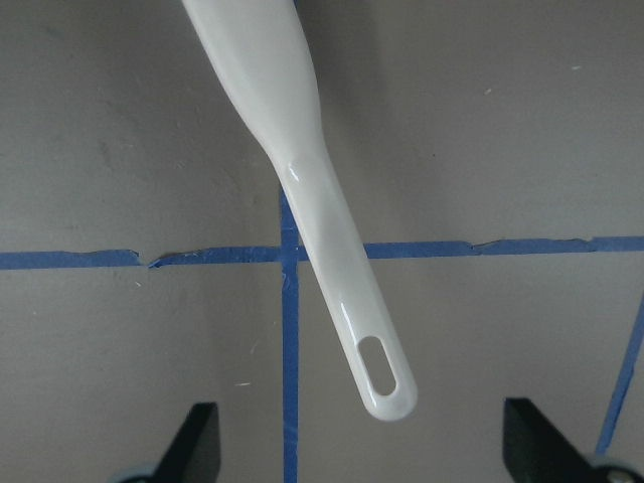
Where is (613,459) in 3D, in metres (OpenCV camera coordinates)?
(0.224, 0.173, 0.362)

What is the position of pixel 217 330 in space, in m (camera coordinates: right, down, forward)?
(-0.067, 0.056, 0.281)

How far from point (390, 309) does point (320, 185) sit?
0.408 ft

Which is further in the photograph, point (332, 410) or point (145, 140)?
point (332, 410)

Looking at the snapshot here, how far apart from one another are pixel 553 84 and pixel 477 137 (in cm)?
4.8

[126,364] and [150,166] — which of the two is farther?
[126,364]

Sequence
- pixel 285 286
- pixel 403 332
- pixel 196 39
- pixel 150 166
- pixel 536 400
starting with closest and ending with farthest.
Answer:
1. pixel 196 39
2. pixel 150 166
3. pixel 285 286
4. pixel 403 332
5. pixel 536 400

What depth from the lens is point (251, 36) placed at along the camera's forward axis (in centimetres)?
17.6

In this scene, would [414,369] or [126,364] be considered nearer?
[126,364]

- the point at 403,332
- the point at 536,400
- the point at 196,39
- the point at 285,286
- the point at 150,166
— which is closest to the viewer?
the point at 196,39

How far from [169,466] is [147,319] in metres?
0.178

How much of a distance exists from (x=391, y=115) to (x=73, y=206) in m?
0.174

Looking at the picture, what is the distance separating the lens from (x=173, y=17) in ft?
0.709

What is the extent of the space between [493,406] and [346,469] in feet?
0.375

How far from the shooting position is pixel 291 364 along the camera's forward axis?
296 millimetres

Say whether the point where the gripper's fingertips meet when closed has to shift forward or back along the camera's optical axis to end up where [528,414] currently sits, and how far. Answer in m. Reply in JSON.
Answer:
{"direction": "back", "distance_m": 0.027}

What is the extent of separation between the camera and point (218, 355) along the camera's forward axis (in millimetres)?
288

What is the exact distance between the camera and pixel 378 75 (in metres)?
0.235

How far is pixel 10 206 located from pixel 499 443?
0.356 metres

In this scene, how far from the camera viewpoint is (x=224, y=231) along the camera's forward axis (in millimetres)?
259

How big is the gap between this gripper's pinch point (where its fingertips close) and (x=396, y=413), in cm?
5.0

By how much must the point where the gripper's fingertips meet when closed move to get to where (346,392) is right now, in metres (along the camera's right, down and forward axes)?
(0.002, 0.043, 0.150)

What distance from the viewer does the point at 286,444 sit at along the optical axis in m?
0.320

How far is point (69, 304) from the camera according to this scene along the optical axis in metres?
0.265

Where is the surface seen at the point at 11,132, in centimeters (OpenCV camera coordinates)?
(-15.6, -5.2, 22.8)

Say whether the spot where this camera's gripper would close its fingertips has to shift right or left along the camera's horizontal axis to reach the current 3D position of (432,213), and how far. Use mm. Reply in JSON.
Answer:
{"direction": "right", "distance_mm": 49}

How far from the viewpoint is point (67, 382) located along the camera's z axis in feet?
0.931
